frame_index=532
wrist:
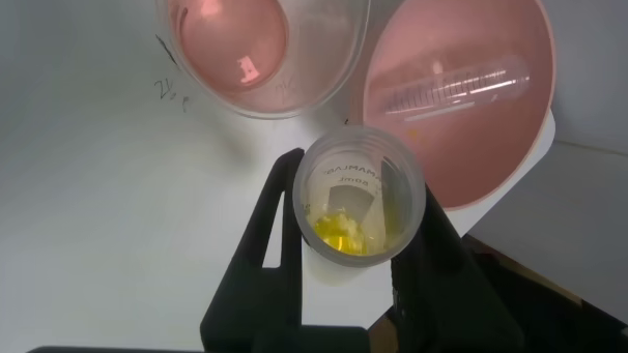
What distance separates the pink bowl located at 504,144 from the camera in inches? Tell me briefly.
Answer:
Around 9.9 inches.
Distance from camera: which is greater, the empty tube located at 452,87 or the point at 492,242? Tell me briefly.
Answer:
The point at 492,242 is farther.
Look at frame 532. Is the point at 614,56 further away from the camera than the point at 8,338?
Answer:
Yes
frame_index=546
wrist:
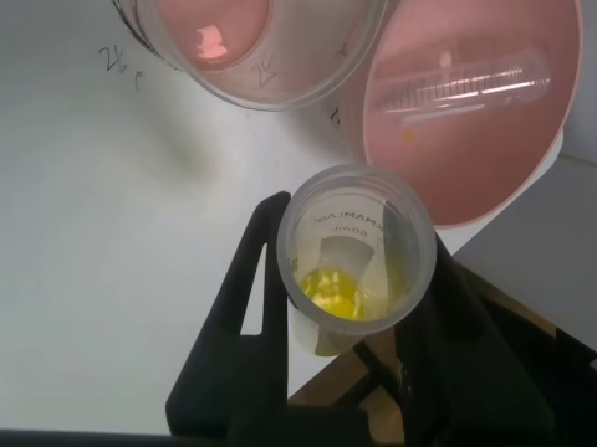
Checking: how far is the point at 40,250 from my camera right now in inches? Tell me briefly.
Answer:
8.8 inches from the camera.
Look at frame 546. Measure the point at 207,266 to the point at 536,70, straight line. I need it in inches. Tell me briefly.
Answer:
About 9.6 inches apart.
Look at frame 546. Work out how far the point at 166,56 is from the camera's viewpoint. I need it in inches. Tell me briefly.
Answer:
Roughly 8.1 inches from the viewpoint.
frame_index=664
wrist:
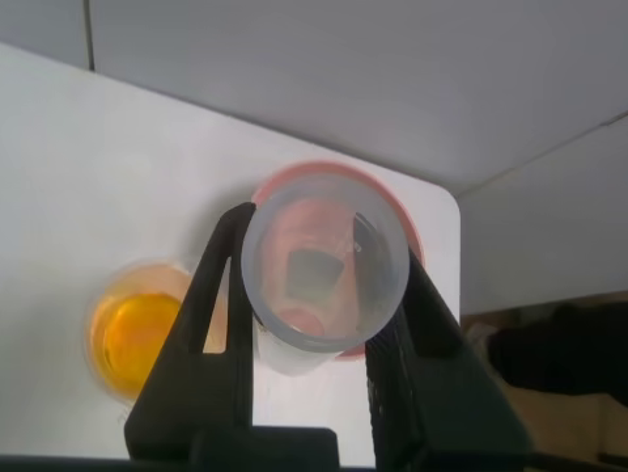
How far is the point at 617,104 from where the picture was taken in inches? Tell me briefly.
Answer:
That's 13.4 inches.
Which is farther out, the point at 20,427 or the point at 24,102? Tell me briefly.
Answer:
That would be the point at 24,102.
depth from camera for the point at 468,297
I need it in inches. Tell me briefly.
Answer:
I'd say 34.4 inches.
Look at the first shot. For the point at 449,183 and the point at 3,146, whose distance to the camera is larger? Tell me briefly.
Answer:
The point at 449,183, I'd say.
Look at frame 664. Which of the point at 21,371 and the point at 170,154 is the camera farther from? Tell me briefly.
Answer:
My answer is the point at 170,154.
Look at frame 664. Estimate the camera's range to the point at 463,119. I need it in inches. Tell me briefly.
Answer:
Somewhere near 14.7 inches.
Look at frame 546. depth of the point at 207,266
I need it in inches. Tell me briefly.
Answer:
It's roughly 10.6 inches from the lens.
